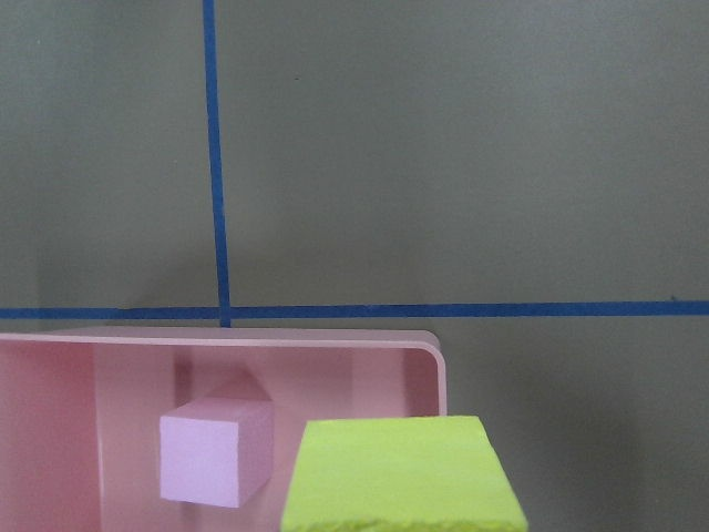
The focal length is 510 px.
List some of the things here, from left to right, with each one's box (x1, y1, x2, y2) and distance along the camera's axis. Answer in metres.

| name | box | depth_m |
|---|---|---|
| pink plastic bin | [0, 327, 446, 532] | 0.442 |
| pink cube | [160, 397, 274, 508] | 0.361 |

